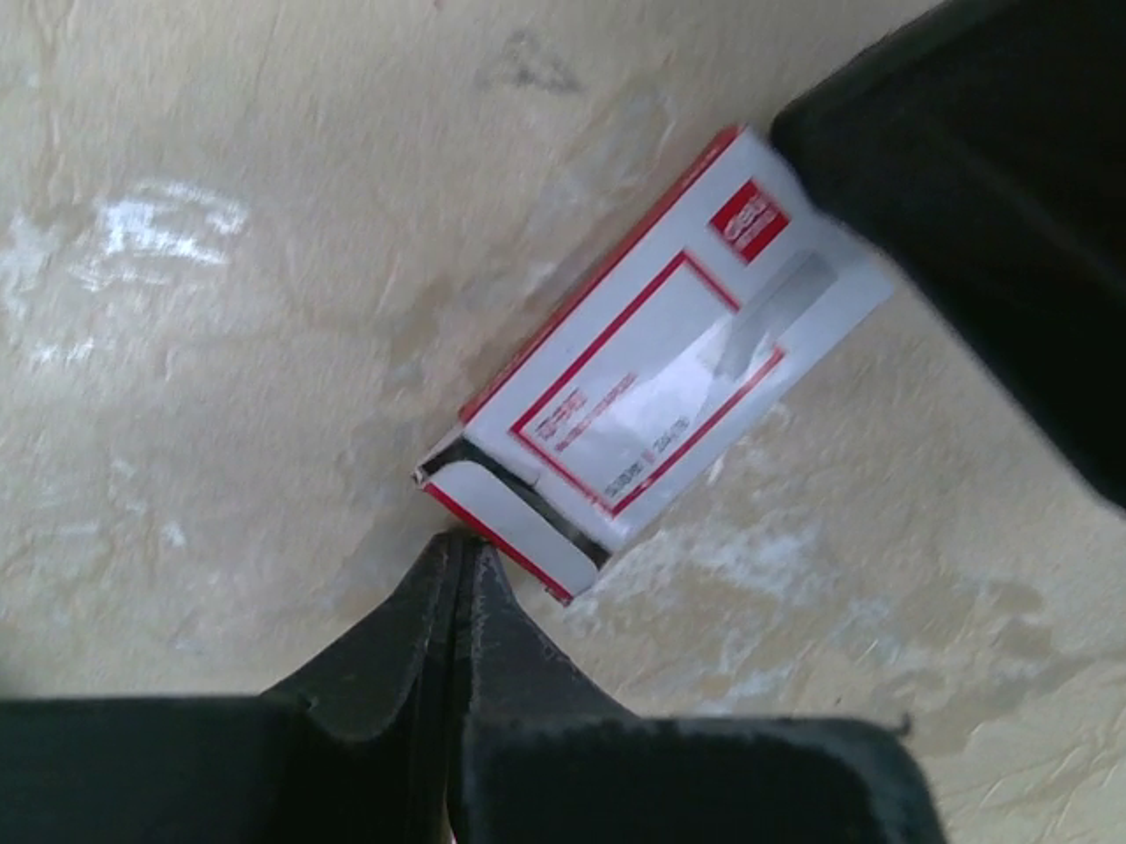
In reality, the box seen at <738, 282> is 4 cm wide.
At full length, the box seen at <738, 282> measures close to 8 cm.
